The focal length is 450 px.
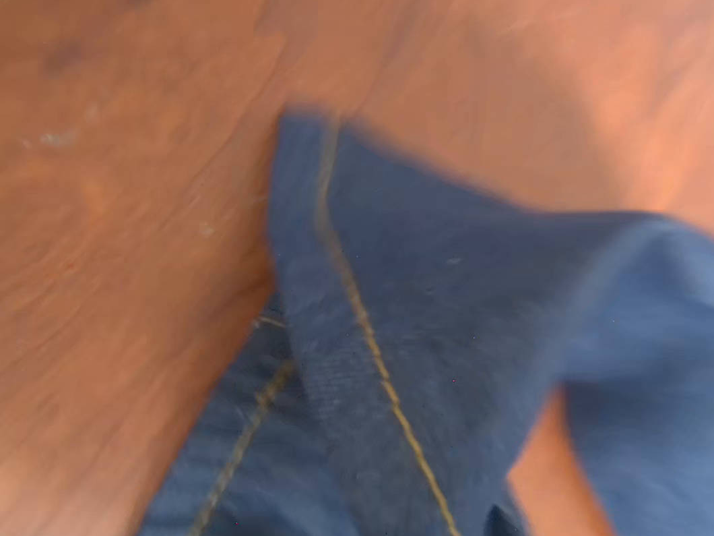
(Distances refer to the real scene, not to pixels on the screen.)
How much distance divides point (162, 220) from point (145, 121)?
0.072 ft

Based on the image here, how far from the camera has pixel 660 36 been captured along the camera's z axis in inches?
7.63

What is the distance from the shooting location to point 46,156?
0.12 meters

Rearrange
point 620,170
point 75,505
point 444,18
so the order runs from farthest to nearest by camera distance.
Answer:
point 620,170 > point 444,18 > point 75,505

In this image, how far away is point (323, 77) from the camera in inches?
5.48

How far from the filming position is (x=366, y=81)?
14.4cm

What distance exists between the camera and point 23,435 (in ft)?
0.36

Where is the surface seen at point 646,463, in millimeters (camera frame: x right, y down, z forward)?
(119, 75, 161)

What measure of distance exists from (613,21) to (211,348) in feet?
0.63

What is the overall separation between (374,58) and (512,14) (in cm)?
5.9

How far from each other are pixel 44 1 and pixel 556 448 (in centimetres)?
19.2

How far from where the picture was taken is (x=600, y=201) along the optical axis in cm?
17.7

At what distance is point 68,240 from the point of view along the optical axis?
0.12 meters

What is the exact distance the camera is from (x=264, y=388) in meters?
0.13

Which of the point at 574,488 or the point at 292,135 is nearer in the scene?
the point at 292,135

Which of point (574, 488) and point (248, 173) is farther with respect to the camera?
point (574, 488)

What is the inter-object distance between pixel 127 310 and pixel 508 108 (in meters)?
0.13

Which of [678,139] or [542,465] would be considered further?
[678,139]

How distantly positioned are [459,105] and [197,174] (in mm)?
84

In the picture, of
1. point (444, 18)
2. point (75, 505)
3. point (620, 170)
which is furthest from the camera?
point (620, 170)

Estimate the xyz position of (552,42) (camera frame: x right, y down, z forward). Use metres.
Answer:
(0.075, -0.079, 0.171)

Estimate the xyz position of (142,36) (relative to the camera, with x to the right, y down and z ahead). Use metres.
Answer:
(-0.049, -0.050, 0.125)

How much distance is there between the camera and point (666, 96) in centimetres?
19.4
